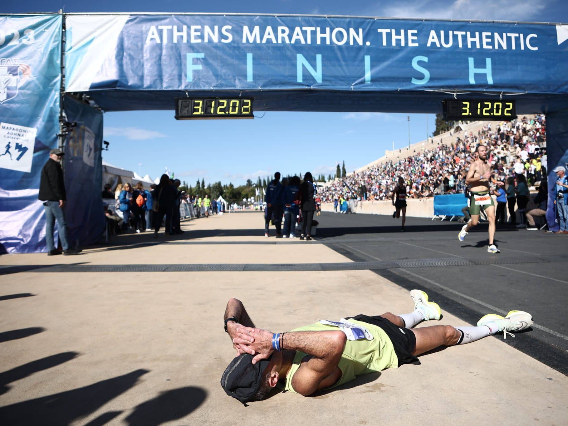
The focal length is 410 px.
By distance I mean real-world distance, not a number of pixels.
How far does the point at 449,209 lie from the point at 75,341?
1992 centimetres

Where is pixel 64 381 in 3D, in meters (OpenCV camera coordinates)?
(-1.32, 1.02, 2.46)

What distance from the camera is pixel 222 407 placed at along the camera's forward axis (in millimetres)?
2141

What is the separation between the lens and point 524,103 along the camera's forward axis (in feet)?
36.5

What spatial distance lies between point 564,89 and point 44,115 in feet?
40.9

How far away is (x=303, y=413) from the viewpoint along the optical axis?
2.08 m

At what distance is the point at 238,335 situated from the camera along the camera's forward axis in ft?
7.42

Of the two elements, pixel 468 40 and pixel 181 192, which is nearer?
pixel 468 40

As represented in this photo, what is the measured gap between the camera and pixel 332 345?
7.03 ft

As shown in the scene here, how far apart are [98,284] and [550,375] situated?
16.3 feet

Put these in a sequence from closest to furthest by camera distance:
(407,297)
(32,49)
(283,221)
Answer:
(407,297) < (32,49) < (283,221)

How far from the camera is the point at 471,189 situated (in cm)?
792

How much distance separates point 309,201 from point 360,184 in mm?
46929

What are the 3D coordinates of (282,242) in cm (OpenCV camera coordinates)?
(-2, 79, 1073)

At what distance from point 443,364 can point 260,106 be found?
32.3ft

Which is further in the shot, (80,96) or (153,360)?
(80,96)

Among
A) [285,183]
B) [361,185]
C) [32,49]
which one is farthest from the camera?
[361,185]

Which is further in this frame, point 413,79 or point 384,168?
point 384,168

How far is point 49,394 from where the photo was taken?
2.30 meters

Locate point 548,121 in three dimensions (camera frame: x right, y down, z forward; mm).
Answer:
(8131, -2800, 12302)

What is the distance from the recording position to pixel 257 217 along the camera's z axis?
113ft

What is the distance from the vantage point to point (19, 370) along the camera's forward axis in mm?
2632

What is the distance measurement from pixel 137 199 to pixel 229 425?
14.7 metres
